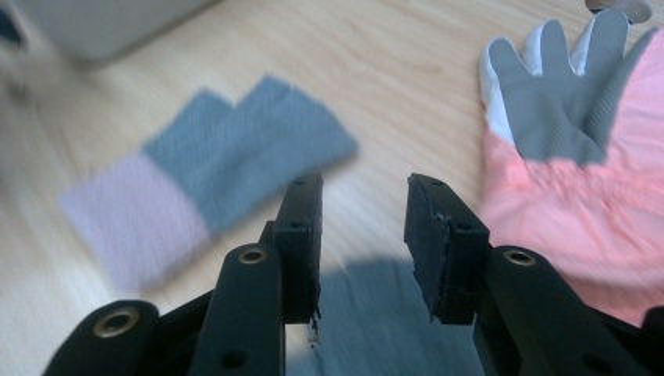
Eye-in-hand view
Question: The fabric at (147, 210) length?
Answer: approx. 151 mm

